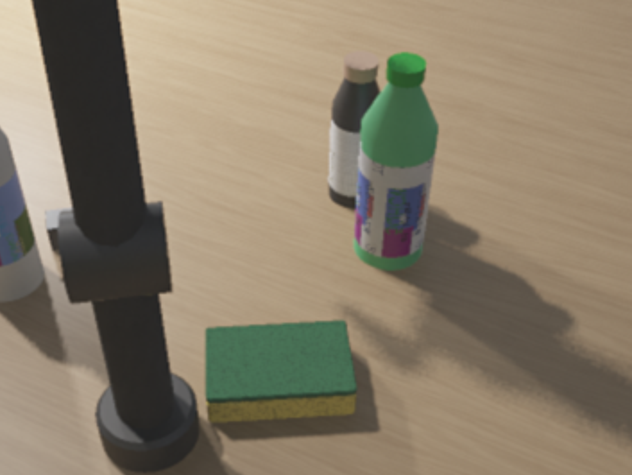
- dist the bottle at pixel (348, 124) to the sponge at pixel (278, 371): 242 mm.
- dist the spot at pixel (79, 207) to the spot at pixel (333, 196): 388 mm.
- dist the spot at pixel (328, 386) to the spot at pixel (162, 364): 132 mm.
- dist the spot at pixel (104, 418) to the spot at pixel (231, 17): 643 mm.
- the sponge at pixel (278, 371) vs the bottle at pixel (348, 124) closest: The sponge.
- the spot at pixel (231, 17) depth value: 1118 mm.
- the spot at pixel (333, 196) or the spot at pixel (79, 207) nearer camera: The spot at pixel (79, 207).
